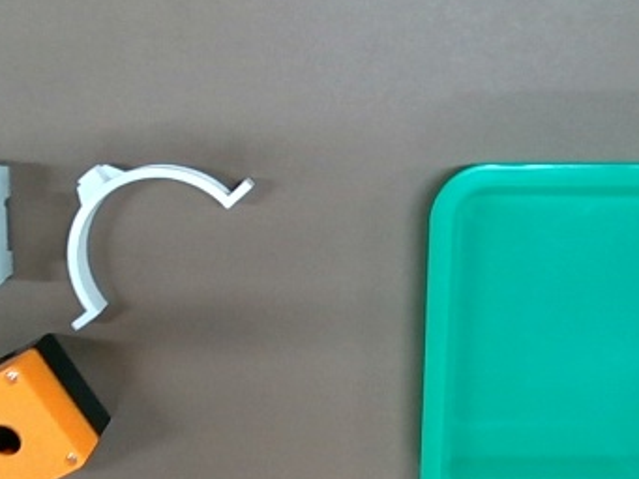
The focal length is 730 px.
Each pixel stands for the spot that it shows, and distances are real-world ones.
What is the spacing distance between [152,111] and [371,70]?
0.139 metres

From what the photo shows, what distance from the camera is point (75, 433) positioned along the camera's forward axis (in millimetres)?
457

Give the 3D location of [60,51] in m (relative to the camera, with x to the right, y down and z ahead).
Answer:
(-0.158, -0.114, 0.458)

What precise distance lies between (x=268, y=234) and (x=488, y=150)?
0.151m

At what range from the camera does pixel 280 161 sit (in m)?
0.470

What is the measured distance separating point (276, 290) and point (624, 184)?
232 mm

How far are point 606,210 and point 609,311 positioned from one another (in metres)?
0.070

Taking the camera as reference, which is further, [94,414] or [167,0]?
[94,414]

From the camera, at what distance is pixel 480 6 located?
447mm

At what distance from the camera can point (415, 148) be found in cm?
46.6

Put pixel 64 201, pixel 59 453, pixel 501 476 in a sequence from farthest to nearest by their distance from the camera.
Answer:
pixel 501 476 → pixel 64 201 → pixel 59 453

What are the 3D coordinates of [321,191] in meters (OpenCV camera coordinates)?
(0.001, -0.030, 0.473)

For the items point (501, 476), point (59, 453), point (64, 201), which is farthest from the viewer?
point (501, 476)

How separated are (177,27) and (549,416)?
0.360 meters

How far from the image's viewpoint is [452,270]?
0.461m

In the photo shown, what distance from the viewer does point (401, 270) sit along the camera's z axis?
0.484m

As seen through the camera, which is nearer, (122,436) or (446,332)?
(446,332)

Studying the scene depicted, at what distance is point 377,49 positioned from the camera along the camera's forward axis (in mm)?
454

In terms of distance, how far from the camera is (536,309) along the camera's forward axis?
48.7cm

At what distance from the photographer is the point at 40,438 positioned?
445mm

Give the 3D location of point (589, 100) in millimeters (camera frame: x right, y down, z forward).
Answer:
(169, -87, 457)

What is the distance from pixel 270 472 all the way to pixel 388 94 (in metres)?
0.278

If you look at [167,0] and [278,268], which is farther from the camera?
[278,268]
